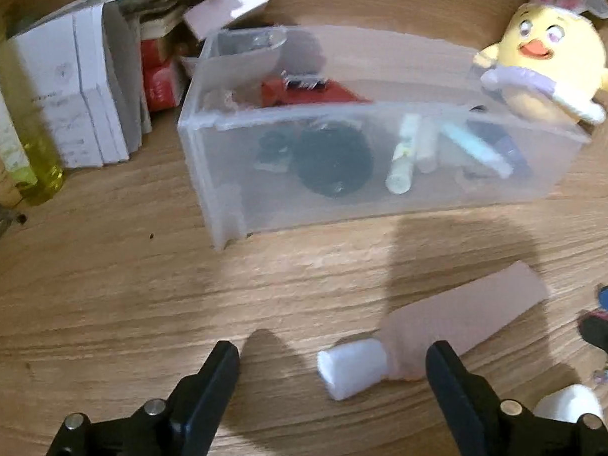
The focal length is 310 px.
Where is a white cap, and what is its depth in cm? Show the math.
Location: (352, 373)
Edge pixels: (322, 378), (386, 356)
Size in pixels = √((386 - 322)² + (378 - 356)²) = 68 px
Real size ≈ 2.7 cm
Distance = focal length × real size / size in pixels = 310 × 2.7 / 68 = 12.3 cm
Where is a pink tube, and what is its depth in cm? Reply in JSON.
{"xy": [452, 322], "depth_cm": 13.7}
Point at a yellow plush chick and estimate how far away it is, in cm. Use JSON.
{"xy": [547, 68], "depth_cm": 22.6}
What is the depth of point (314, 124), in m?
0.110
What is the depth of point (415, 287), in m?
0.155
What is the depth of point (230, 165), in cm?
11.5
